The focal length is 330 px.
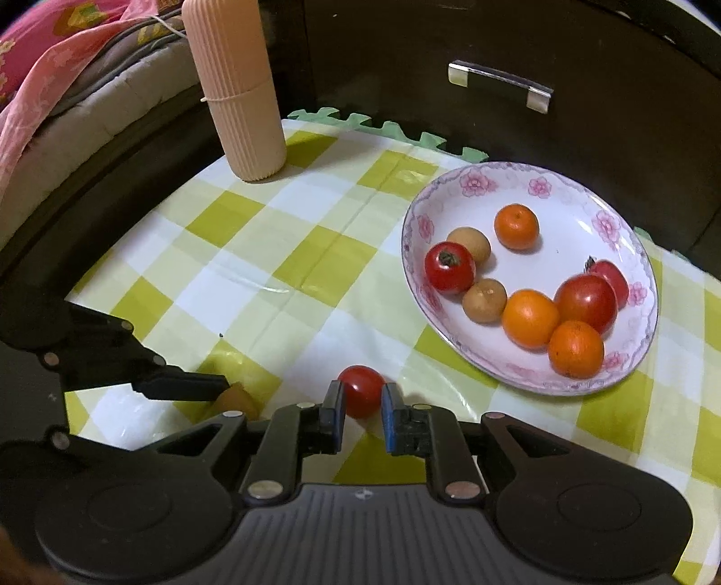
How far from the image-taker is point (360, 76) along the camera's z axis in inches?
11.68

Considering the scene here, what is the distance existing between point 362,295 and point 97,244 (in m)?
0.282

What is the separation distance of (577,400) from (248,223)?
0.904 ft

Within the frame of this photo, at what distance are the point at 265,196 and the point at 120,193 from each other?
0.166 meters

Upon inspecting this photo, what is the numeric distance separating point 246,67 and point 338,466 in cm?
27.9

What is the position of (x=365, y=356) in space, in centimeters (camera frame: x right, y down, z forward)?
(0.1, 2.6, 19.9)

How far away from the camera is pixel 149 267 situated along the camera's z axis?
0.245 meters

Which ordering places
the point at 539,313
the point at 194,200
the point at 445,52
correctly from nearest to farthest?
the point at 539,313, the point at 445,52, the point at 194,200

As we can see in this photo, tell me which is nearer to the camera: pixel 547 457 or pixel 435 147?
pixel 547 457

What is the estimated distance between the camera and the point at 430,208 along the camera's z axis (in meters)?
0.221

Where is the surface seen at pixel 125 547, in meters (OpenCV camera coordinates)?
(-0.035, 0.034, 0.030)

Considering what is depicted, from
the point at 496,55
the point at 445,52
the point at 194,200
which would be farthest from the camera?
the point at 194,200

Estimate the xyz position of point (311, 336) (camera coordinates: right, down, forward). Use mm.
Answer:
(-32, 14, 208)

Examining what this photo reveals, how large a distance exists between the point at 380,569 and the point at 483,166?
26.1 centimetres

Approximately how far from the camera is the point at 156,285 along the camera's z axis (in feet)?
0.772

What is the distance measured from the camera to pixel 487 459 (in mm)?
79

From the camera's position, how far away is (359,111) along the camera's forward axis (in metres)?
0.336

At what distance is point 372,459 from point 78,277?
0.328 metres

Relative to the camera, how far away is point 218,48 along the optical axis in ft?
0.553

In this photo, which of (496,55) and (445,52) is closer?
(496,55)

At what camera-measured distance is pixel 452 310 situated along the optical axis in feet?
0.640

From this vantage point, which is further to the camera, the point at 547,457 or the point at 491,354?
the point at 491,354

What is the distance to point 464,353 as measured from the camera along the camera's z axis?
0.519ft
